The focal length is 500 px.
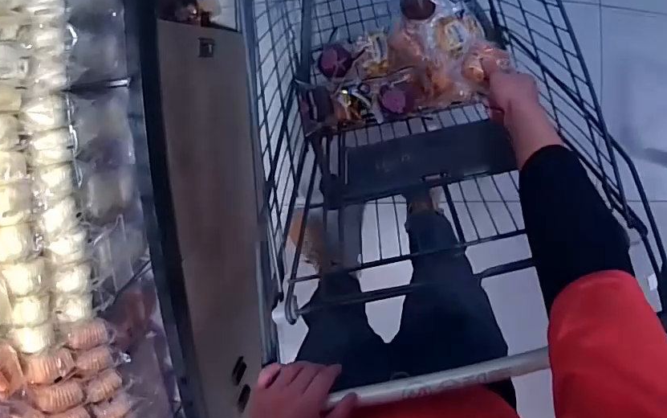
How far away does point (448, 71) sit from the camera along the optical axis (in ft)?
2.781

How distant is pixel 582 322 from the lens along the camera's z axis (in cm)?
31.7

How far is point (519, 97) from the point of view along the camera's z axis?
585mm

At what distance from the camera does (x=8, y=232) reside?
18.53 inches

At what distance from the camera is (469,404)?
51.8 cm

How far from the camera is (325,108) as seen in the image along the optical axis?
905 millimetres

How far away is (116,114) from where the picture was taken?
694 mm

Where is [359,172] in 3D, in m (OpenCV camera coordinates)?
(0.042, -0.058, 0.797)

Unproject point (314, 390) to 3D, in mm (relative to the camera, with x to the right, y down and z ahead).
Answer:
(-22, 204, 535)

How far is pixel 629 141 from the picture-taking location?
1.338m

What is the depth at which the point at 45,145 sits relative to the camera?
52.0 cm
